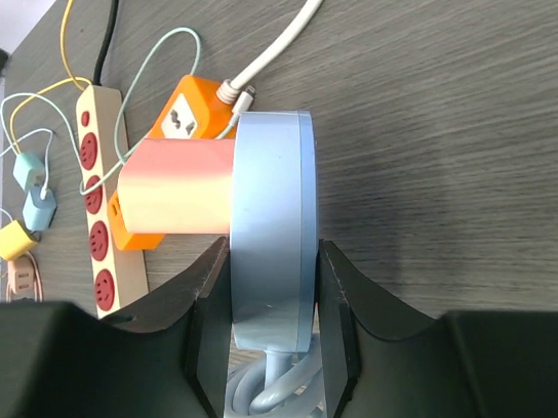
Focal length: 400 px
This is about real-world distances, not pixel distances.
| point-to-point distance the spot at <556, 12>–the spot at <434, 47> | 4.8 cm |
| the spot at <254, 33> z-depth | 27.0 cm |
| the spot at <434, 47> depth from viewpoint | 18.4 cm |
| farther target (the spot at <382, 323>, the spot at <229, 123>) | The spot at <229, 123> |
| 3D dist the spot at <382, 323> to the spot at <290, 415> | 9.1 cm |
